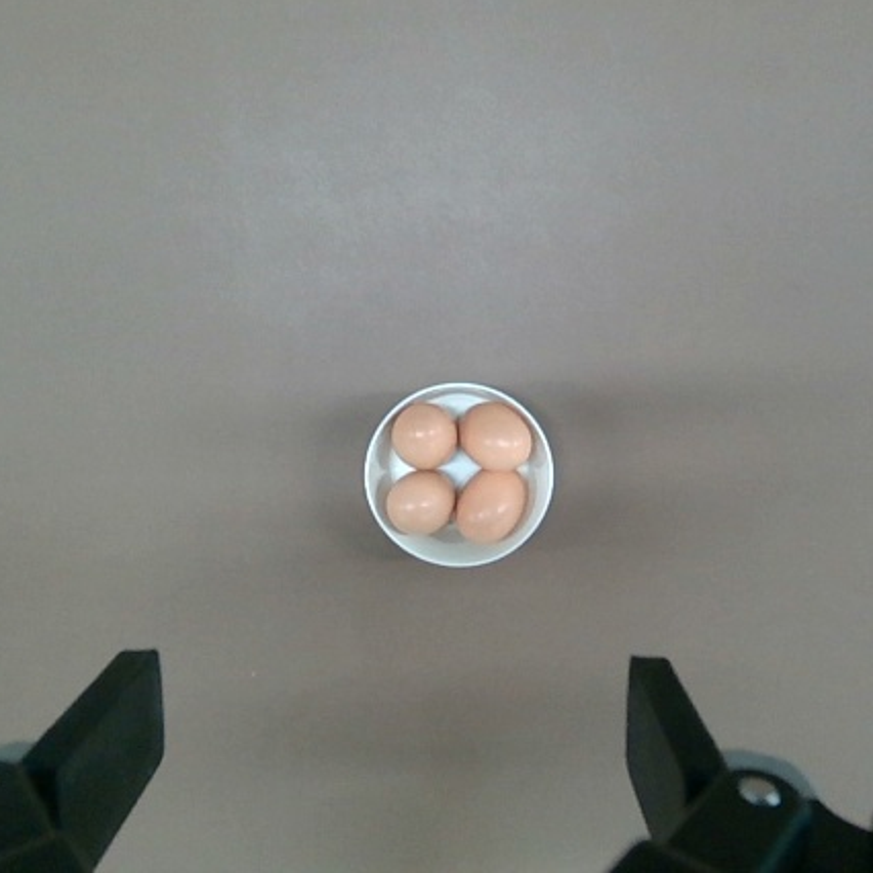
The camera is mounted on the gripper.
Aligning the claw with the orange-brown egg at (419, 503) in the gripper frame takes 8mm to the left and 55mm down.
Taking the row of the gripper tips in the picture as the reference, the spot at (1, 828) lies below it.
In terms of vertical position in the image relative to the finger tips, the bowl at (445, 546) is further up.
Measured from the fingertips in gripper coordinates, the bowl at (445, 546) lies 9mm to the right, 87mm down and 348mm forward.
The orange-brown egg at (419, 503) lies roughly 341mm from the fingertips.
